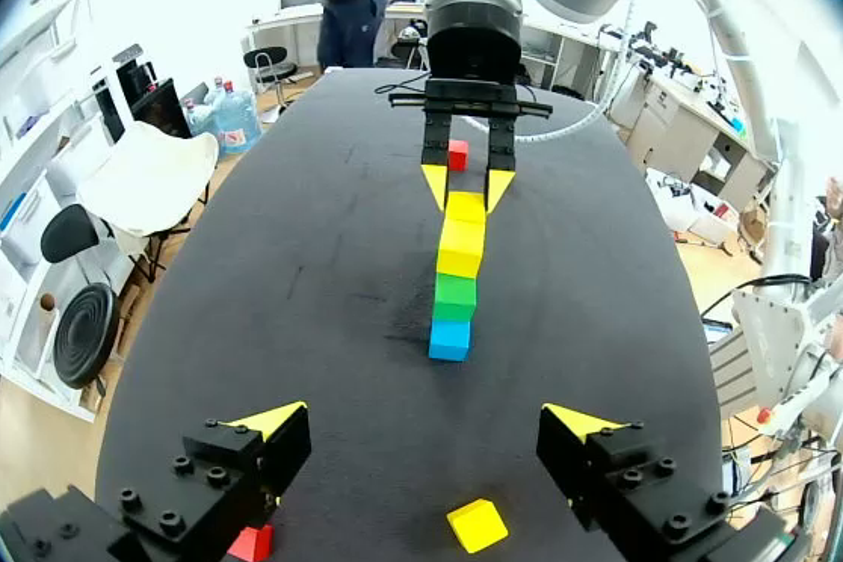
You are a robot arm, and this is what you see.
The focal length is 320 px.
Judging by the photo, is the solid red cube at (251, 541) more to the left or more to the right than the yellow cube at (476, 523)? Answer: Left
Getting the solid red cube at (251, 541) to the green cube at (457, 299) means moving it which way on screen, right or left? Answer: Right
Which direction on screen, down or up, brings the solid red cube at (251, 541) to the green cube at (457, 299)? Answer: Up
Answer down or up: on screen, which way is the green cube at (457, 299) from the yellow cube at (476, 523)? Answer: Up
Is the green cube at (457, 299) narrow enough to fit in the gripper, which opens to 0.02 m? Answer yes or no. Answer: No
